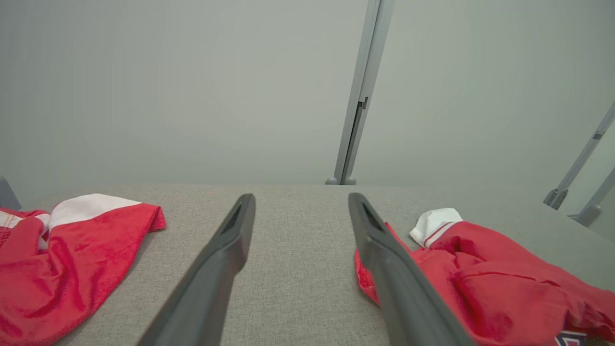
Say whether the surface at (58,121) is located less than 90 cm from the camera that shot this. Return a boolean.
true
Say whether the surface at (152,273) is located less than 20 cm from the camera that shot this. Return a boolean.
false
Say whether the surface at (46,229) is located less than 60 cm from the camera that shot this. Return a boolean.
true
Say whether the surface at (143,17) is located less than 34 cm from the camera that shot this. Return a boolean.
false
